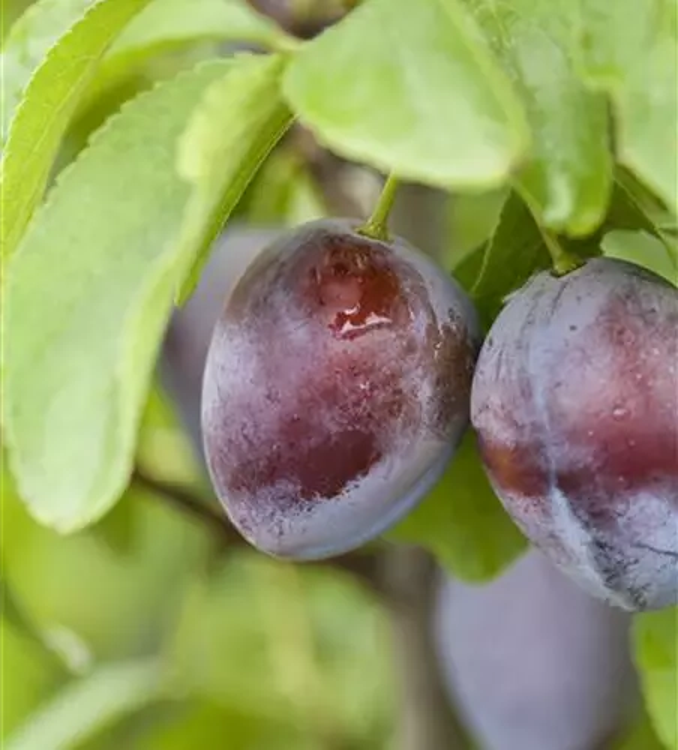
- depth from camera for the plum stem seen at (381, 212)
A. 13.0 inches
B. 3.7 inches
C. 24.4 inches
D. 6.9 inches
- A
- So how far away from us is the plum seen at (335, 387) in this picture?
A. 26.8 inches
B. 12.3 inches
- B
- If I'm looking through this camera, how far away is the green leaf seen at (119, 278)?
A. 24.6 inches
B. 12.0 inches
- B
- Estimate depth: pixel (425, 47).
A. 19.4 inches
B. 6.6 inches
C. 11.4 inches
D. 33.3 inches
- C
- Compute the depth of pixel (645, 84) in camera coordinates.
A. 17.8 inches
B. 11.7 inches
C. 27.2 inches
D. 41.5 inches
- B
